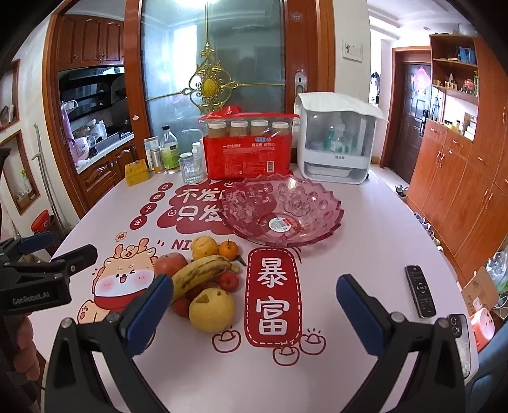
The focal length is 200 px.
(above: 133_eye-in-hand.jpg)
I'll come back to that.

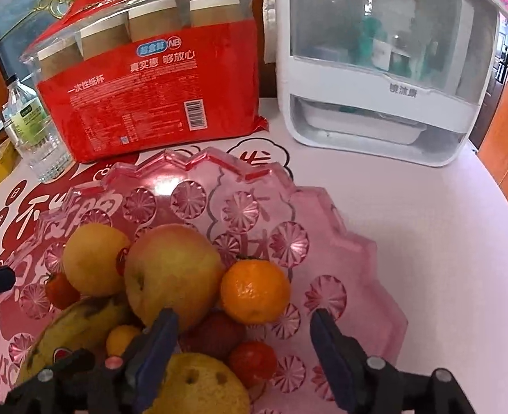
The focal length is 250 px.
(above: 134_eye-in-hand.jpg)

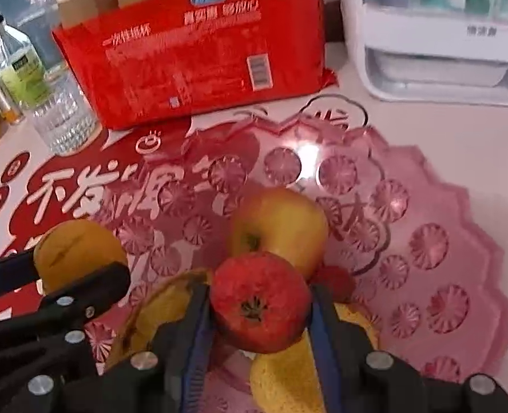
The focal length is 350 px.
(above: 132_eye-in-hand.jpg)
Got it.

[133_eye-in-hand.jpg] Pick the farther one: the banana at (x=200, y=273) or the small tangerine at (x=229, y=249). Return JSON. {"result": "small tangerine"}
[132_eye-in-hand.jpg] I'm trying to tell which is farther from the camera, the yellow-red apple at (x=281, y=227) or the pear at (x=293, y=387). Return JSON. {"result": "yellow-red apple"}
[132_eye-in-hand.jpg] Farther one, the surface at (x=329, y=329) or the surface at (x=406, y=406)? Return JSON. {"result": "surface at (x=329, y=329)"}
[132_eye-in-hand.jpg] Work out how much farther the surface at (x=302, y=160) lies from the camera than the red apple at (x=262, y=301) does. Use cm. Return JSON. {"result_cm": 15.4}
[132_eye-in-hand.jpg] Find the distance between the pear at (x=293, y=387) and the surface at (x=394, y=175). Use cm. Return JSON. {"result_cm": 15.2}
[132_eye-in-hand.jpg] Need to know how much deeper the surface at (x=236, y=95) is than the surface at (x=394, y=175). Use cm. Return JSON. {"result_cm": 15.4}
